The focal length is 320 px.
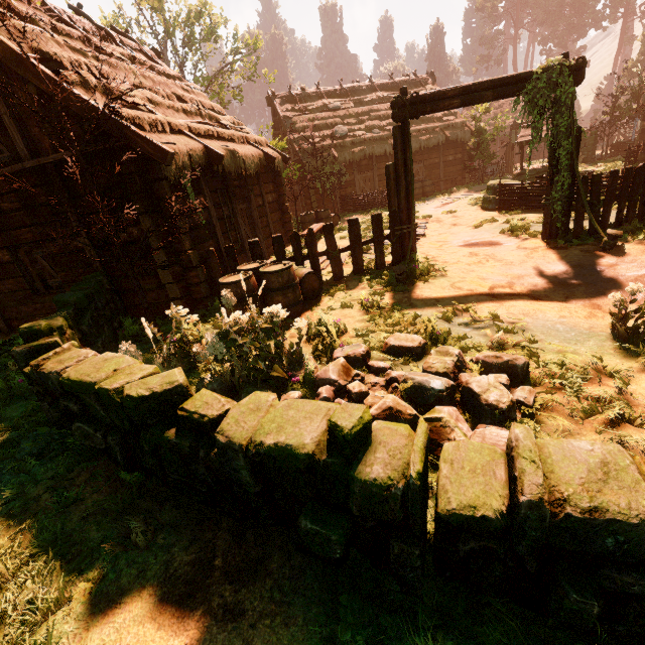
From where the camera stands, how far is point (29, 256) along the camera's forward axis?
11.2 m

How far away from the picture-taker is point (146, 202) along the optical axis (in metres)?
6.39

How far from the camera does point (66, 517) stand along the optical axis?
116 inches

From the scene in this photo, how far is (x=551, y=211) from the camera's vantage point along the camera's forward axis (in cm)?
777

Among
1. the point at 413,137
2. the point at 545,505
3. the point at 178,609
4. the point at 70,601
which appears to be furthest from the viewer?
the point at 413,137

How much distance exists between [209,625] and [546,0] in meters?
79.2

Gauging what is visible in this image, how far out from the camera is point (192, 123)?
27.4 ft

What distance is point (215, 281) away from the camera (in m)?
7.36

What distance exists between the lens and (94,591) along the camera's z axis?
2.33m

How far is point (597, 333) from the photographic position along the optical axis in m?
4.21

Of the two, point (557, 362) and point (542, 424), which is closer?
point (542, 424)

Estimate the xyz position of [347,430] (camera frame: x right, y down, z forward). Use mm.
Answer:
(132, 578, 1721)

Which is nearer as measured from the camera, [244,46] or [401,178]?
[401,178]

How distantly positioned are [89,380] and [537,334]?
17.4 feet

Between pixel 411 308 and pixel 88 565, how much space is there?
518 centimetres

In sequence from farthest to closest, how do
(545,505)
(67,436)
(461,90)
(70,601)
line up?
(461,90), (67,436), (70,601), (545,505)

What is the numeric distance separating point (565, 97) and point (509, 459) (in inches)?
328

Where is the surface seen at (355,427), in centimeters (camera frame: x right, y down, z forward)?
(18, 57, 175)

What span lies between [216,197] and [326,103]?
1707cm

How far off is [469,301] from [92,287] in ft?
23.1

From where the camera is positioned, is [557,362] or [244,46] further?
[244,46]

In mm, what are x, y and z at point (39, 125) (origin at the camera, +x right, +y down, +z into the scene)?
(-5934, -4136, 6770)

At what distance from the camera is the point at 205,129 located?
8672 millimetres
